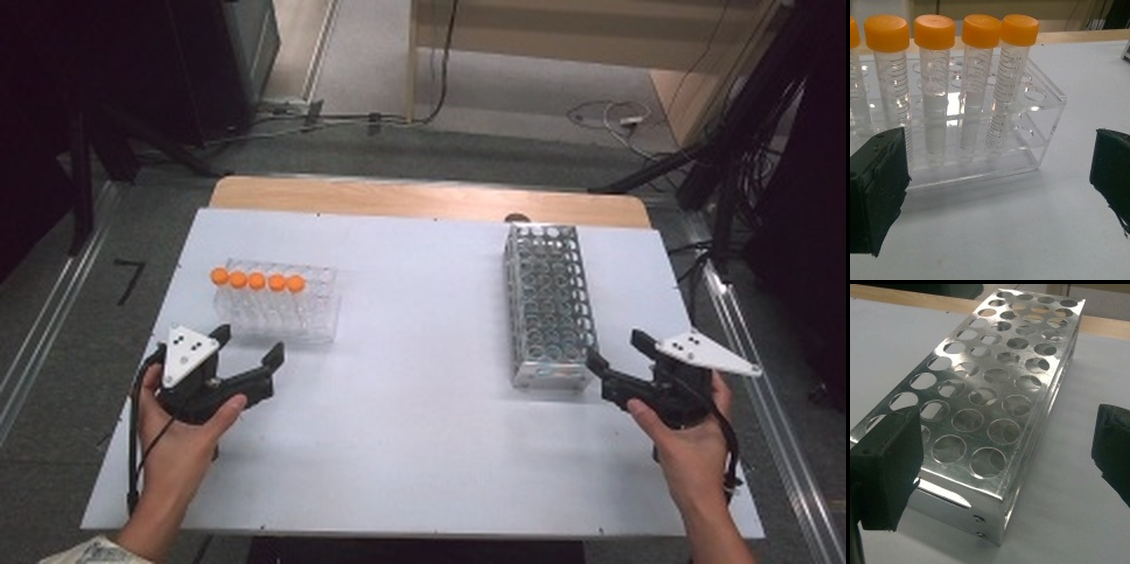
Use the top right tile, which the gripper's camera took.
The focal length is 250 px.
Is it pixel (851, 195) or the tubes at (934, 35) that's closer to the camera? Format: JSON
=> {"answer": "pixel (851, 195)"}
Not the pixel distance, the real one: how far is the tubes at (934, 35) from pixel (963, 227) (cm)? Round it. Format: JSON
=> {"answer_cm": 12}
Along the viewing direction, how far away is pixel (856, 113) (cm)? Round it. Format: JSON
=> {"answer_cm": 14}
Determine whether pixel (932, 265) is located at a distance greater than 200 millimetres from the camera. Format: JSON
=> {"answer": false}
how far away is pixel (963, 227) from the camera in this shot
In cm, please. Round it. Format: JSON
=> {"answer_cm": 18}
